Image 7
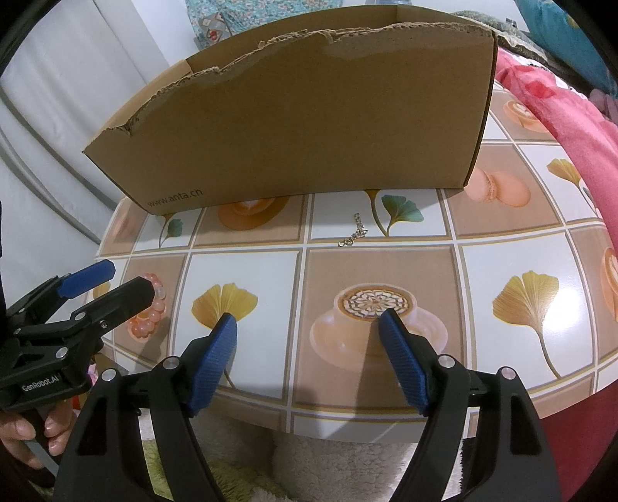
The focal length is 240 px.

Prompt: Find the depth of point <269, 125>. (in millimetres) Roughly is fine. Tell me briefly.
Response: Depth: 115 mm.

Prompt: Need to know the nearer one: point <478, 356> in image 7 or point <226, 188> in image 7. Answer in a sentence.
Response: Point <478, 356> in image 7 sits closer.

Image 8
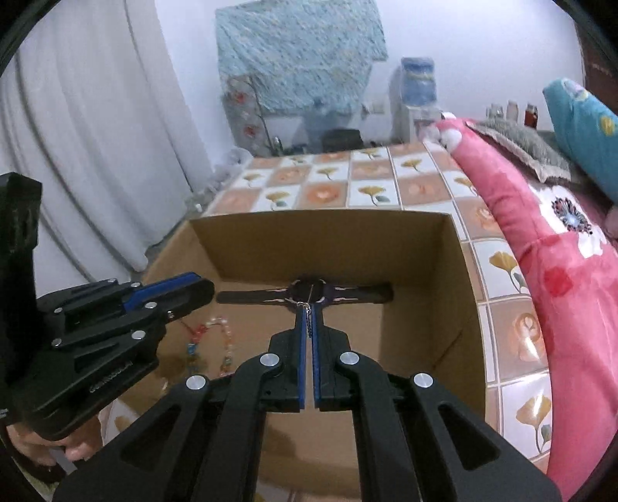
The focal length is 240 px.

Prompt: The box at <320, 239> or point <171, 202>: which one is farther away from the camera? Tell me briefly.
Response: Point <171, 202>, I'd say.

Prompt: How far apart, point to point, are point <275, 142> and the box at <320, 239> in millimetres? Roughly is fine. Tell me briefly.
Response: 1816 mm or so.

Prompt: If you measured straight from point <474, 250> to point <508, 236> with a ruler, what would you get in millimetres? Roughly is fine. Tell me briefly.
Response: approx 83 mm

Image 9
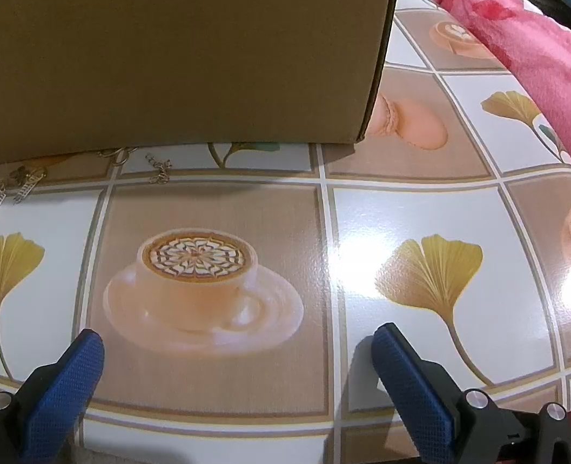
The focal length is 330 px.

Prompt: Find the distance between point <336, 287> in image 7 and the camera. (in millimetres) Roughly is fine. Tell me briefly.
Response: Close to 133 mm.

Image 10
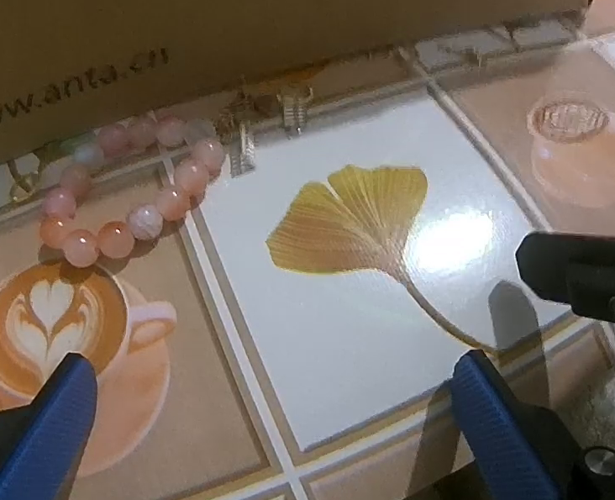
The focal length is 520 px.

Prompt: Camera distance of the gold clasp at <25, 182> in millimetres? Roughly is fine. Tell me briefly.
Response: Estimated at 147 mm.

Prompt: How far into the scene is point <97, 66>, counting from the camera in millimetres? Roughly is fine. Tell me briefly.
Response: 139 mm.

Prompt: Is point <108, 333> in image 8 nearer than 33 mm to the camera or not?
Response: Nope

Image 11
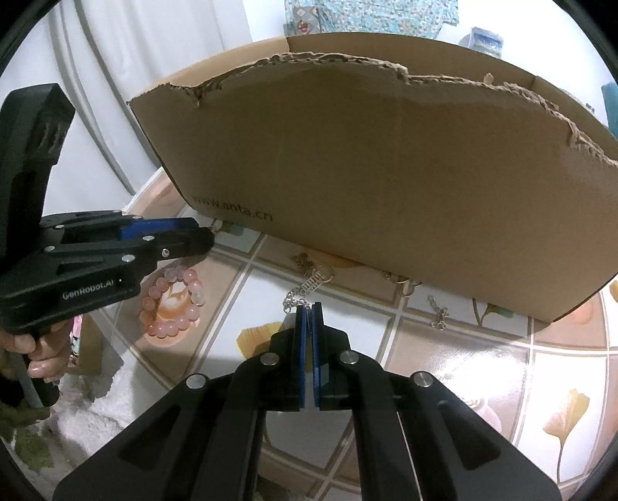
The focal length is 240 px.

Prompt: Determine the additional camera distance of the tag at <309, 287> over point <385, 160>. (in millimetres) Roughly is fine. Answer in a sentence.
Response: It's 68 mm deeper.

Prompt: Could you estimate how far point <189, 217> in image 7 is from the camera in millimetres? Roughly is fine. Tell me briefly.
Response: Roughly 195 mm.

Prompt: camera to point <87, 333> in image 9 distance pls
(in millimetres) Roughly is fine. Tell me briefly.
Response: Around 91 mm.

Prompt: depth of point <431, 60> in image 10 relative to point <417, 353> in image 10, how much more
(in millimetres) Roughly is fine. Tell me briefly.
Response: Approximately 57 mm.

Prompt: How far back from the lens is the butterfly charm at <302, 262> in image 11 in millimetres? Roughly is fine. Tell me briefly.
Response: 140 mm or so.

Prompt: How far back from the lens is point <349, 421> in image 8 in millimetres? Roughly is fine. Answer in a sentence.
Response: The camera is 179 mm from point <349, 421> in image 8.

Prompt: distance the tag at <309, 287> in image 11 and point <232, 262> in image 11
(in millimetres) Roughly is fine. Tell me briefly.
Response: ~55 mm

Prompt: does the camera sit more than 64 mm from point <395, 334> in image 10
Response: Yep

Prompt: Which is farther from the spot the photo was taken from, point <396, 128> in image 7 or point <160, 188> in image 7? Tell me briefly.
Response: Point <160, 188> in image 7.

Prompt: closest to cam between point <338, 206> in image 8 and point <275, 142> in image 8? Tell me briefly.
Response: Point <338, 206> in image 8, I think.

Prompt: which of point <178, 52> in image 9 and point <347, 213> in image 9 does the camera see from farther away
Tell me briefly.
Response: Farther: point <347, 213> in image 9

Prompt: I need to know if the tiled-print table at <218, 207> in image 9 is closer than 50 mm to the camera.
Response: Nope

